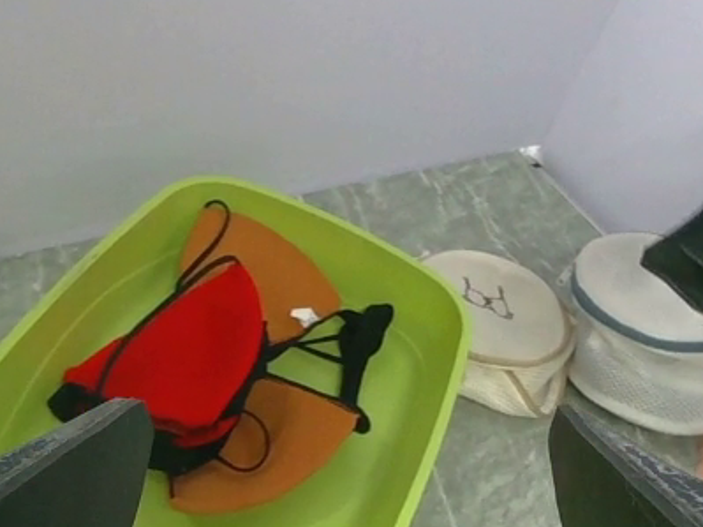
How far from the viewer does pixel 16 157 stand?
58.7cm

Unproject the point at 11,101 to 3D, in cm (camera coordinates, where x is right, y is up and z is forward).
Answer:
(-23.9, 11.3, 55.5)

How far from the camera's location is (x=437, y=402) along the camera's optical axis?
1.815 ft

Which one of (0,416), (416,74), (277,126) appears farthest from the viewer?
(416,74)

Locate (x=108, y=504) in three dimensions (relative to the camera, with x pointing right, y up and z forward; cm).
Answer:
(-4.1, -4.1, 12.8)

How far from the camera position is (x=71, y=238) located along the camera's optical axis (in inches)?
26.26

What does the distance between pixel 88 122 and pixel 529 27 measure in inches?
18.38

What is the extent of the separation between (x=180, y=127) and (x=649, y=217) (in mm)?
555

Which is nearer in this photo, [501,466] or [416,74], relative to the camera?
[501,466]

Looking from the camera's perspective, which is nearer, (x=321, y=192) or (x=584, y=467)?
(x=584, y=467)

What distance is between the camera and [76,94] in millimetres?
579

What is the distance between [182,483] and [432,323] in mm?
249

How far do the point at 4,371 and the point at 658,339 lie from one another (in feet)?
1.609

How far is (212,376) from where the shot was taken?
513 millimetres

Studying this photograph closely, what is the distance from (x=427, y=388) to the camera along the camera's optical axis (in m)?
0.604

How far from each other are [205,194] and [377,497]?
0.935 ft

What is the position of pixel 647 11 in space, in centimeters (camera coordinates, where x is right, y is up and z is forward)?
(32.5, 27.4, 84.4)

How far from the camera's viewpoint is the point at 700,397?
625 mm

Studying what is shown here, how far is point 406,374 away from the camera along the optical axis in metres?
0.636

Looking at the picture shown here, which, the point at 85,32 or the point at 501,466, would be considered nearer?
the point at 85,32

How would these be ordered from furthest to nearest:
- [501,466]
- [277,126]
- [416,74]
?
[416,74] > [277,126] > [501,466]

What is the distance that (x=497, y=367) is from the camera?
64.2cm

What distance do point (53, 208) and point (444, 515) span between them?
1.314 feet
